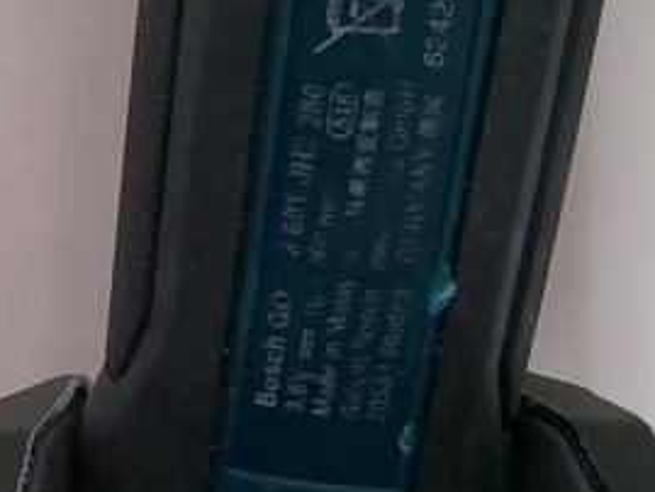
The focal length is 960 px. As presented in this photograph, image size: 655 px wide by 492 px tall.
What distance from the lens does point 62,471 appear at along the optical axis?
0.247ft

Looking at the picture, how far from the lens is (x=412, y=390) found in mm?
72

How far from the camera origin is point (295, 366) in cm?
7.1

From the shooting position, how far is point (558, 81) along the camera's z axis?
73mm

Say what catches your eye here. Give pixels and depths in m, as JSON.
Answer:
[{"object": "barrel", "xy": [342, 232], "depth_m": 0.069}]

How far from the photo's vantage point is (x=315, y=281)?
7.0 centimetres

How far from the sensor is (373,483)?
0.073 meters

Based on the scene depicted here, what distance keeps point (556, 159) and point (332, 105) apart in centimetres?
1.8

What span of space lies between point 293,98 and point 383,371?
21 millimetres

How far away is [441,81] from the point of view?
2.71 inches

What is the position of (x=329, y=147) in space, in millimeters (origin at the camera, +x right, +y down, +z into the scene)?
(0, -7, 68)

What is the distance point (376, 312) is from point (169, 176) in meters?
0.019

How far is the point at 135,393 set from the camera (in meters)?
0.075

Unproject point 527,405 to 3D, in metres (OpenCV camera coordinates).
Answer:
(0.017, 0.013, 0.081)
